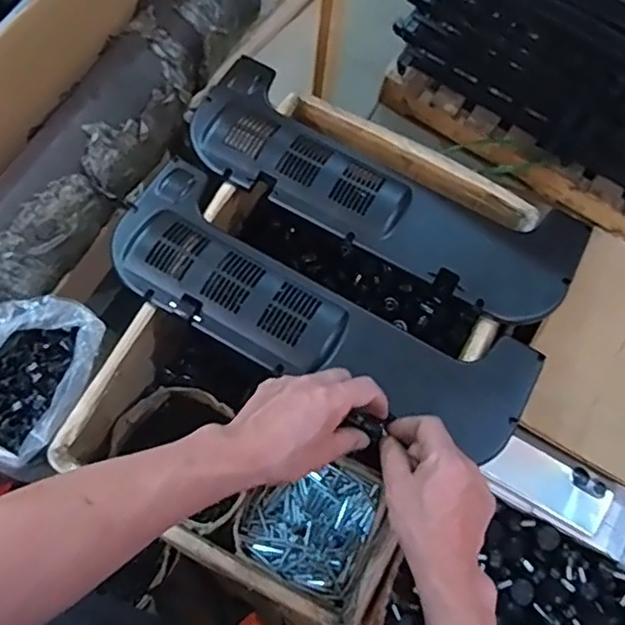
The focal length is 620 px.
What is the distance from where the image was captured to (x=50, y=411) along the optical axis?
640 mm

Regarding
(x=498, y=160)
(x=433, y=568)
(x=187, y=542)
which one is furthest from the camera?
(x=498, y=160)

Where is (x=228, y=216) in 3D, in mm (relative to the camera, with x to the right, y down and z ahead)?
(-101, -115, 748)

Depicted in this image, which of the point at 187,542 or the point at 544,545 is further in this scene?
the point at 544,545

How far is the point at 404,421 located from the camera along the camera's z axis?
0.582m

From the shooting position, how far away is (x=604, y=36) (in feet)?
4.386

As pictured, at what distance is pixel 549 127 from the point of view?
1651mm

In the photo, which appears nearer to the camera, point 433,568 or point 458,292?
point 433,568

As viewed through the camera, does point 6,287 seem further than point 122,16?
No

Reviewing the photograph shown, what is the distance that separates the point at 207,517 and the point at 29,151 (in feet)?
1.545

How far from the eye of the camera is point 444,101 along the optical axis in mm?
1723

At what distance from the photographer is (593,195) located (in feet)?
5.527

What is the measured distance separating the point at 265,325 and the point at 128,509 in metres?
0.260

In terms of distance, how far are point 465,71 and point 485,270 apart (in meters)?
1.245

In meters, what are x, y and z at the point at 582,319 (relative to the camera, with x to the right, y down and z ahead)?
(0.329, 0.009, 0.756)

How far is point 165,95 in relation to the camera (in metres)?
0.767

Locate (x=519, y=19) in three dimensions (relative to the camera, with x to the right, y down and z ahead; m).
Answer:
(0.588, -0.833, 1.766)

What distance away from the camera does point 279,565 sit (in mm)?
694

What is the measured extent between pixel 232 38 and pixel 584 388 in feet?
2.153

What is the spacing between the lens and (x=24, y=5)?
70.4 cm

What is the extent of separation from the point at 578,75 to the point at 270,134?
126.8 centimetres

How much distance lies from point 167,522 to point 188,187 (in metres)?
0.393

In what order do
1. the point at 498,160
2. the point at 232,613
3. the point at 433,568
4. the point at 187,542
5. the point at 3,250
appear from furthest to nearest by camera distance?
the point at 498,160
the point at 232,613
the point at 3,250
the point at 187,542
the point at 433,568
